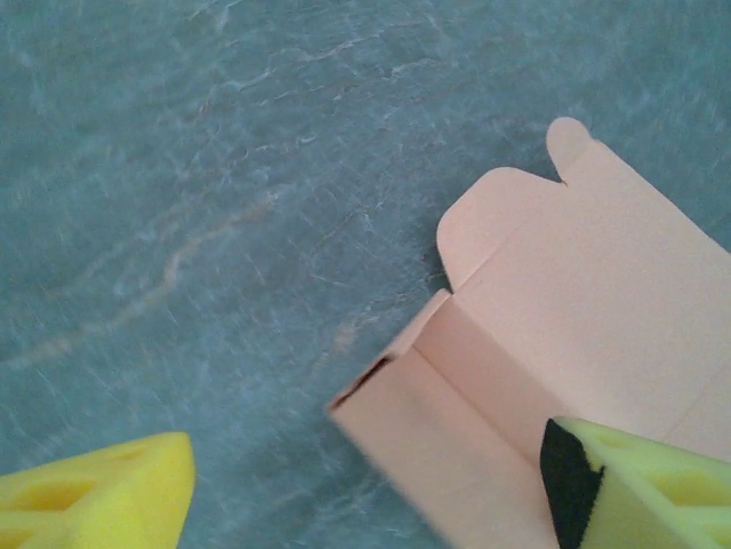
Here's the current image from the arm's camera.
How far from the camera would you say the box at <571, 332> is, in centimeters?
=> 27.1 cm
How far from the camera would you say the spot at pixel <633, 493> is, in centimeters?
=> 6.3 cm
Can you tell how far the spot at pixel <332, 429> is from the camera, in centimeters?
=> 25.5 cm
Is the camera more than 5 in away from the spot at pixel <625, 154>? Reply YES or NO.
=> YES
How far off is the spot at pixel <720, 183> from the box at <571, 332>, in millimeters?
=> 194 mm
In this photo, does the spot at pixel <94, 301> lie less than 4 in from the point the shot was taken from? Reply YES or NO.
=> NO
